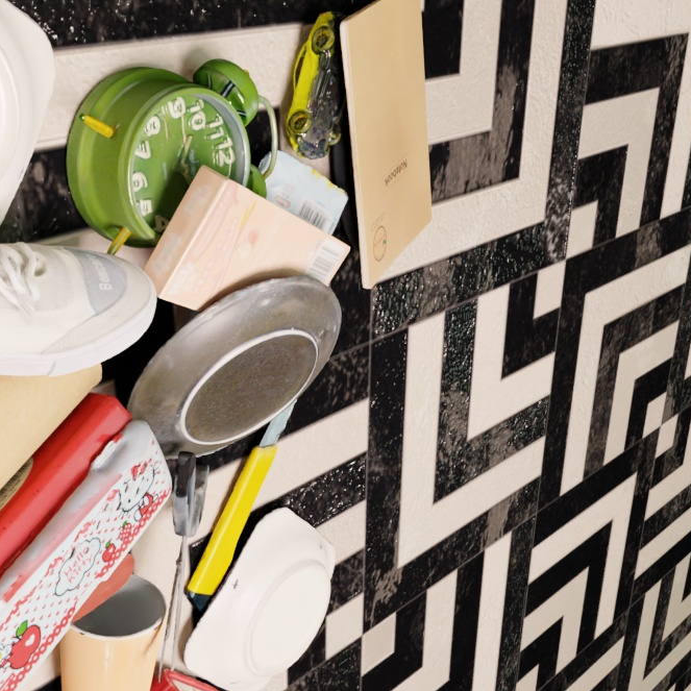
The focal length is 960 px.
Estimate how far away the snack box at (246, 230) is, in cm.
64.0
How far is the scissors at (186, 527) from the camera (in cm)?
69.8
